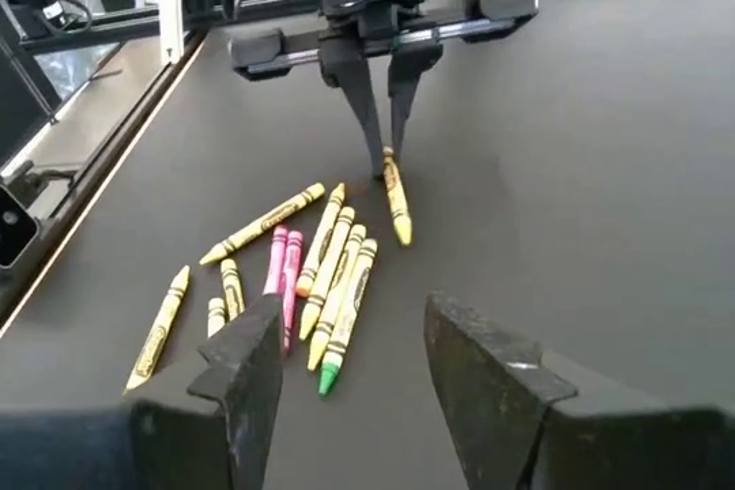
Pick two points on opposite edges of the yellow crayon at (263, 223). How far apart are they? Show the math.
Physical span ~ 9.2 cm
Endpoints: (200, 263), (322, 186)
Span in pixels = sqrt((322 - 200)**2 + (263 - 186)**2) = 144 px
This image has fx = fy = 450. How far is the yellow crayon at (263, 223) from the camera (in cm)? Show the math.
Distance from the camera = focal length * physical span / span in pixels = 450 * 9.2 / 144 = 28.8 cm
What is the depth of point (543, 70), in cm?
35.7
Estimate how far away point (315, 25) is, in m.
0.526
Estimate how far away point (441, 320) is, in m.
0.092
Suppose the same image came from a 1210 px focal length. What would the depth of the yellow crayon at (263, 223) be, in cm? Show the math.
Distance from the camera = focal length * physical span / span in pixels = 1210 * 9.2 / 144 = 77.3 cm
